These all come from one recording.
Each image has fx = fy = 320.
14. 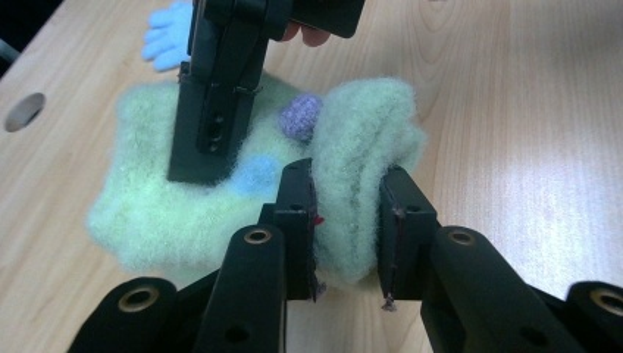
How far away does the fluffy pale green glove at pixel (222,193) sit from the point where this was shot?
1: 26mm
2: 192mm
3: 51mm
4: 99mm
4
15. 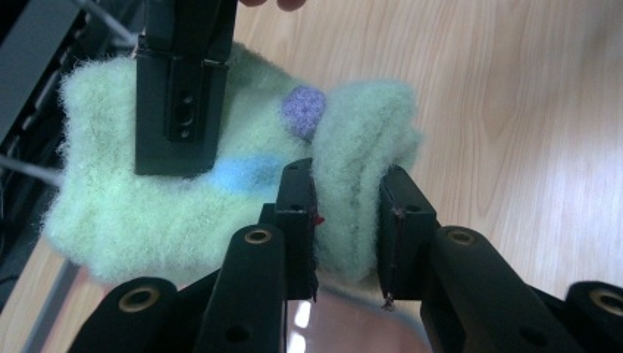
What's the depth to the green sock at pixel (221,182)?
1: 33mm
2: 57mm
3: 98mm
3
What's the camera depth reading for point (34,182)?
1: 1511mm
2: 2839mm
1
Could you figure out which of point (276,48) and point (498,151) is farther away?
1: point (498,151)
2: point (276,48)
2
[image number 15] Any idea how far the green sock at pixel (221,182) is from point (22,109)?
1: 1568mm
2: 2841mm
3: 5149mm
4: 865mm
1
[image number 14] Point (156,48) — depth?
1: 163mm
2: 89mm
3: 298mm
3
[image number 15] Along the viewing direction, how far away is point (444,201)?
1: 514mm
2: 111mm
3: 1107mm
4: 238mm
4
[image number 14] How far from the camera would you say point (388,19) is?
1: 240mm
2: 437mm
1
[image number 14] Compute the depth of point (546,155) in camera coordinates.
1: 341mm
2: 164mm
2
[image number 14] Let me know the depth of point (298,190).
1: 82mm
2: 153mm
1
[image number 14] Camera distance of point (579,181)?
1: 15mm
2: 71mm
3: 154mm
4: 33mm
3
